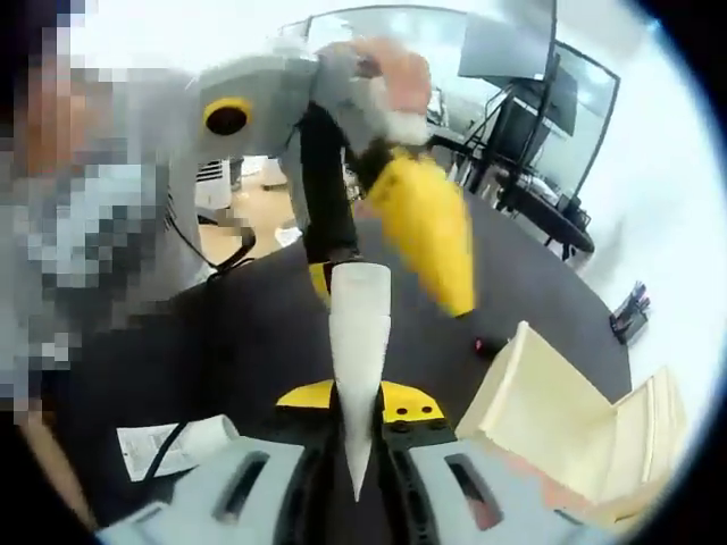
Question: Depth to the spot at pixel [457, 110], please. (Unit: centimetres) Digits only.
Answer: 194.8

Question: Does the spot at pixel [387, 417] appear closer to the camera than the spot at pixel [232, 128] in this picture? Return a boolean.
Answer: true

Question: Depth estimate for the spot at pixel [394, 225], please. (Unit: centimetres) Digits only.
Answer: 8.0

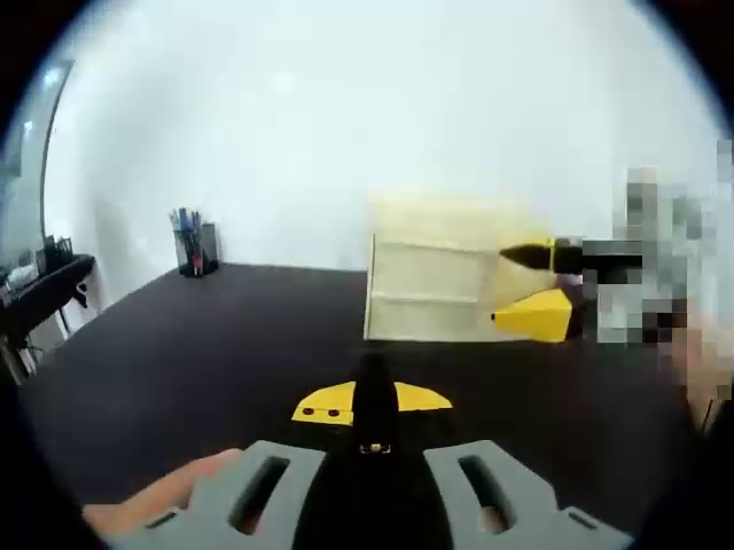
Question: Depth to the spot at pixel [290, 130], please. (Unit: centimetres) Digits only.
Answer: 39.3

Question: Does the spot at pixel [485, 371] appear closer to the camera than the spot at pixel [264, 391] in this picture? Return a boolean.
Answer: false

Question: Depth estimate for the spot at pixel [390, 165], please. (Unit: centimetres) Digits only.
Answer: 42.3

